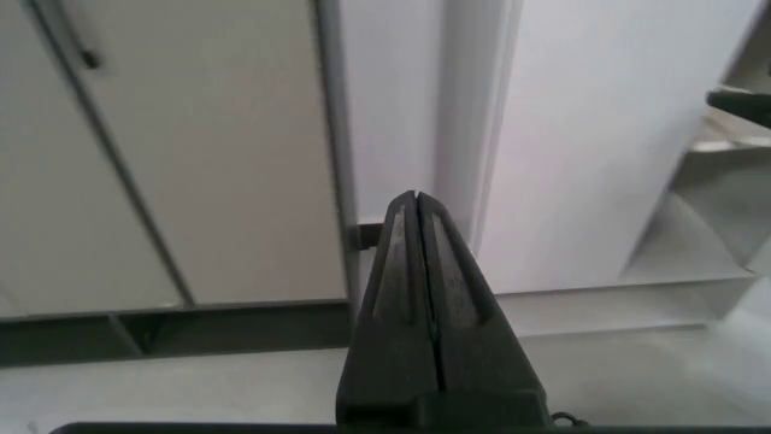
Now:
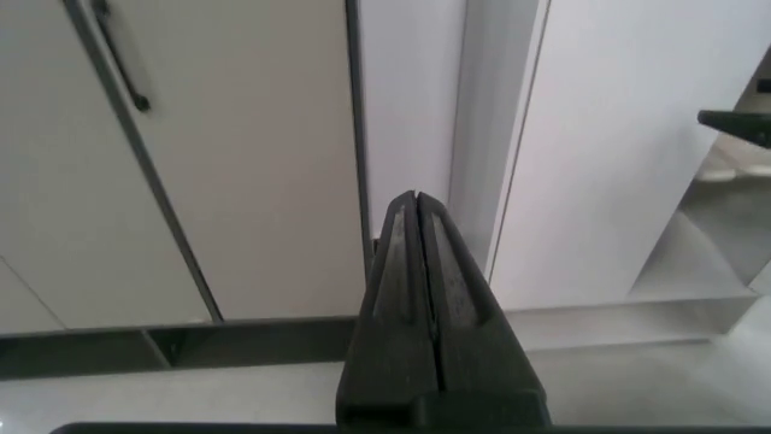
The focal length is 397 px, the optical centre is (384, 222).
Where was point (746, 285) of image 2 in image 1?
[742, 266]
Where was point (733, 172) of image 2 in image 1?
[727, 143]
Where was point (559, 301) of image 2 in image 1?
[549, 284]
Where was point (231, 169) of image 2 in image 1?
[194, 138]
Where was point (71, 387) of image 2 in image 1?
[37, 377]
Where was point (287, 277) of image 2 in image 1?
[260, 258]
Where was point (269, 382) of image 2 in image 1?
[246, 371]
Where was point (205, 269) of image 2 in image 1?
[173, 249]
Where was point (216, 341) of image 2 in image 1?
[191, 329]
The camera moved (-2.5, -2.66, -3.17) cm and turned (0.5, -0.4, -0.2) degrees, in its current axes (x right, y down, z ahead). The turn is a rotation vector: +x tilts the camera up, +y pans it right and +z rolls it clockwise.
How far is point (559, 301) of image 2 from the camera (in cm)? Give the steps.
In image 1: (549, 284)
Lens distortion: small
Corrected for the turn = (549, 284) rotated by (-0.5, 0.4, 0.2) degrees = (552, 288)
Shift in y = 288 - 301 = -13 px
Pixels from centre = 288 - 222 = 66 px
Depth = (focal length · move down - pixels from centre · move ahead) / shift = (397 · (-2.66) - 66 · (-3.17)) / (-13) = (-1056.02 - (-209.22)) / (-13) = -846.8 / (-13) = 65.1 cm
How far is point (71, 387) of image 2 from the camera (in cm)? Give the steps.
In image 1: (37, 377)
Lens distortion: small
Corrected for the turn = (37, 377) rotated by (-0.5, 0.4, 0.2) degrees = (40, 379)
Shift in x = 40 - 71 = -31 px
Pixels from centre = 40 - 384 = -344 px
Depth = (focal length · move right - pixels from centre · move ahead) / shift = (397 · (-2.5) - (-344) · (-3.17)) / (-31) = (-992.5 - 1090.48) / (-31) = -2082.98 / (-31) = 67.2 cm
